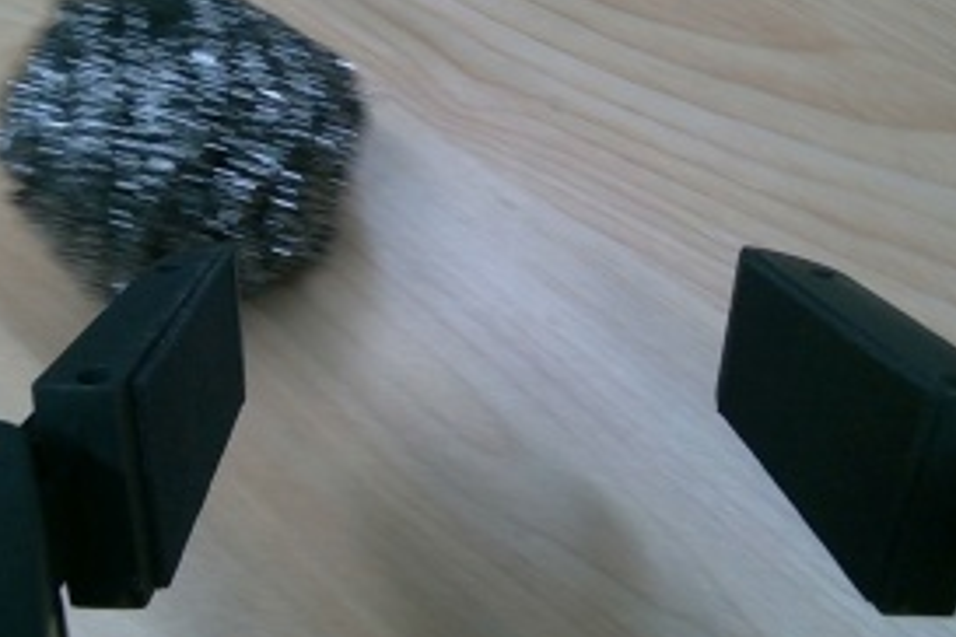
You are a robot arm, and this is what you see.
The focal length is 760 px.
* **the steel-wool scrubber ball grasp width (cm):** 5.7
